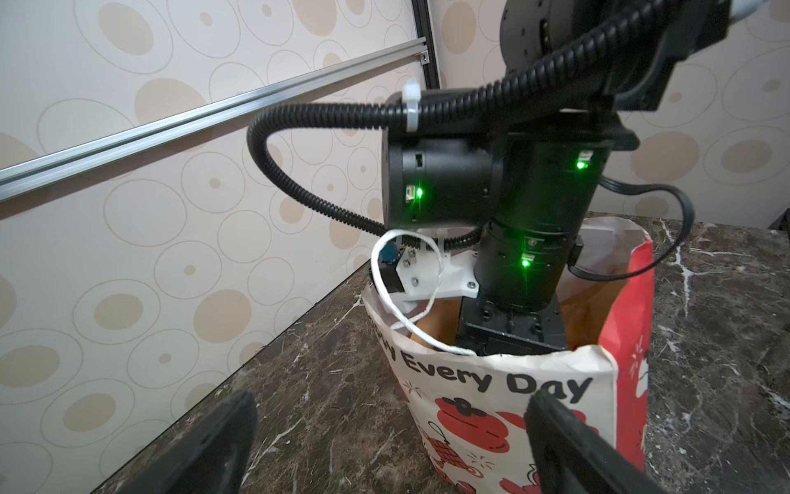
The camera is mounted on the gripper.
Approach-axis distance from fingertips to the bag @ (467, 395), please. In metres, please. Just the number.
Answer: 0.062
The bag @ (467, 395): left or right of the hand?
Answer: right
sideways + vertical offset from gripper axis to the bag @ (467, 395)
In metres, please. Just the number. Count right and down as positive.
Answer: 0.052, 0.078
